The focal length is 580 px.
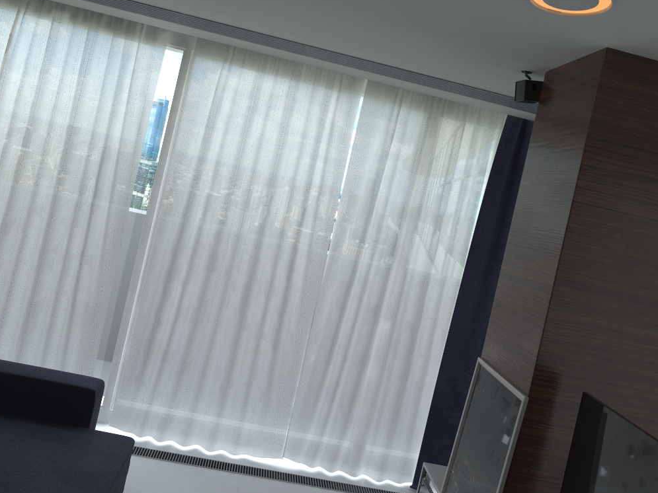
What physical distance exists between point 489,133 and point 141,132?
2251 millimetres

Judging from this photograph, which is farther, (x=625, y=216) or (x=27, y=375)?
(x=27, y=375)

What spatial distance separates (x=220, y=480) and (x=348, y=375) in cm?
100

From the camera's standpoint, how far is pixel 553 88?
8.21ft

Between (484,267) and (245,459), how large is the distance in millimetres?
1994

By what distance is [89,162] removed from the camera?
12.0 feet

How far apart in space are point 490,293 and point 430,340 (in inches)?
19.7

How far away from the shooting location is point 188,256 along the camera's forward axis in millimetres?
3755

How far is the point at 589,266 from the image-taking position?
2.21m

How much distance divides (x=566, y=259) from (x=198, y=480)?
248cm

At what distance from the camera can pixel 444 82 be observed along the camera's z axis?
3.26m

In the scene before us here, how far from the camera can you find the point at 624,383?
228 centimetres

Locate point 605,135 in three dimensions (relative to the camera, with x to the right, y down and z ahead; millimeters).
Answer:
(1041, -416, 2165)

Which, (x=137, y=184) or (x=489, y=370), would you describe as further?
(x=137, y=184)

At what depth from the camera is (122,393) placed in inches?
150

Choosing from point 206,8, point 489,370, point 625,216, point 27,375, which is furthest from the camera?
point 27,375

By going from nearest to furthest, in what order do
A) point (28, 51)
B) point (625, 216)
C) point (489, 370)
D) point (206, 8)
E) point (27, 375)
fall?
point (625, 216) < point (489, 370) < point (206, 8) < point (27, 375) < point (28, 51)

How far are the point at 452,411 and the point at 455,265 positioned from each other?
37.9 inches

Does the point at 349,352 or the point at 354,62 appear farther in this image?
the point at 349,352

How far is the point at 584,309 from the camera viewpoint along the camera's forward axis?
2.23 metres

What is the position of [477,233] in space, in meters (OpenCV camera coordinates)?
(0.98, -0.09, 3.87)

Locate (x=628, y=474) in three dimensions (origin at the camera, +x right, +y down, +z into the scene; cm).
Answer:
(92, 69, 186)

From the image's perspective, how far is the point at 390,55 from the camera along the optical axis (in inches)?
116
